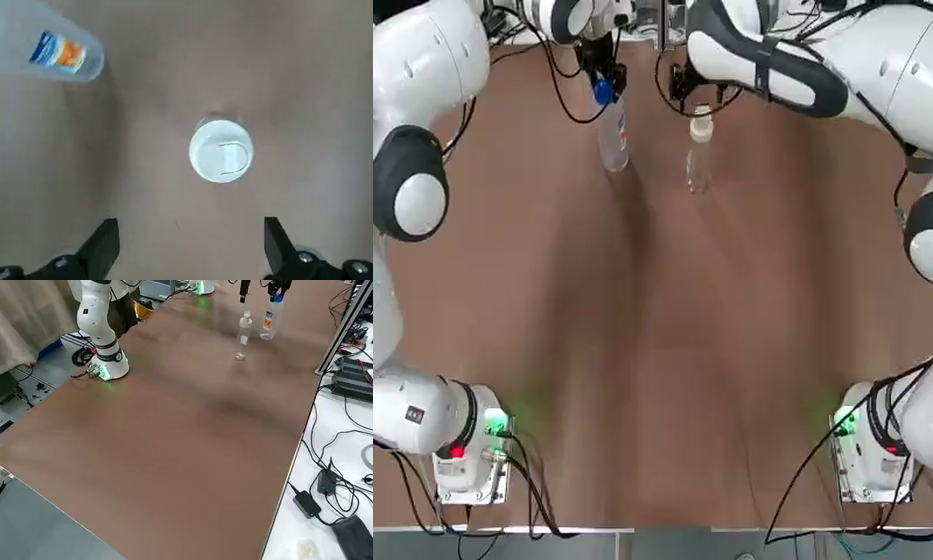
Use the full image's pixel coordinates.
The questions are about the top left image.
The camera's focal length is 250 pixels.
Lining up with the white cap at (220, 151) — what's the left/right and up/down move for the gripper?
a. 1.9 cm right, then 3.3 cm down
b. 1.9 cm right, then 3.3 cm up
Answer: b
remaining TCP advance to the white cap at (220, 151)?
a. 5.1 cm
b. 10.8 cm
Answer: a
